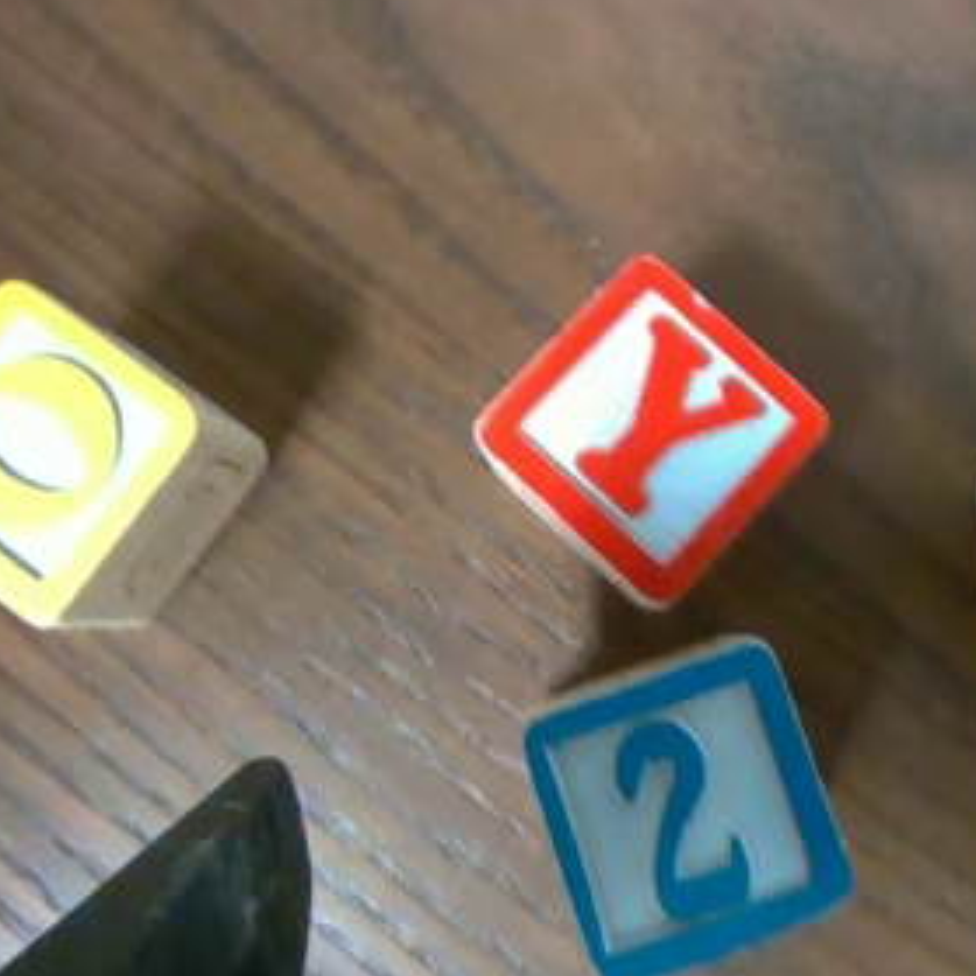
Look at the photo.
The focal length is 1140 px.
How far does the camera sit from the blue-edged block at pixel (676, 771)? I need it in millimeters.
The camera is 121 mm from the blue-edged block at pixel (676, 771).
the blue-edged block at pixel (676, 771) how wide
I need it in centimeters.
Just about 2.9 cm.
